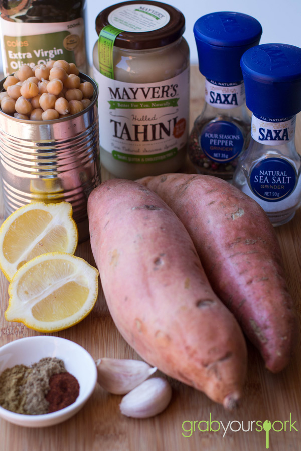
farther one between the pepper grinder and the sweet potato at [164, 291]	the pepper grinder
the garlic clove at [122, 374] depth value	46.1cm
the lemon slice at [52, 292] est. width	5.3cm
